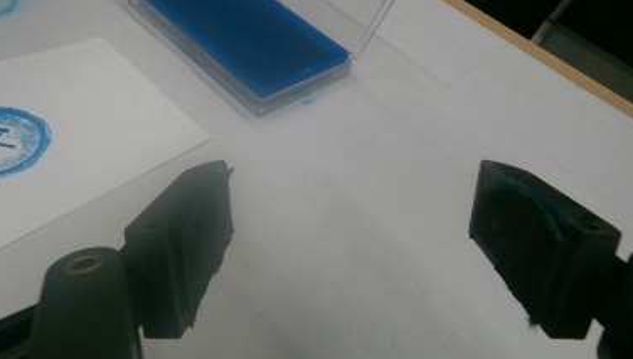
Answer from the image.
From this vantage point, how far off is pixel (389, 324), in centimeters?
15.4
Say whether pixel (0, 19) is located less than 45cm from the camera that shot this. Yes or no?
Yes.
From where this photo was taken, how far away is pixel (554, 326), in centimeters?
7.2
In this picture, how far from the camera is pixel (253, 145), in centimeters?
19.9
What is the distance between the camera and pixel (590, 36), in centimeters?
129.4
depth from camera for pixel (446, 44)
I need it in centimeters.
33.6
how far away is pixel (460, 304) from the camera in this shot
I need it in centimeters.
16.8
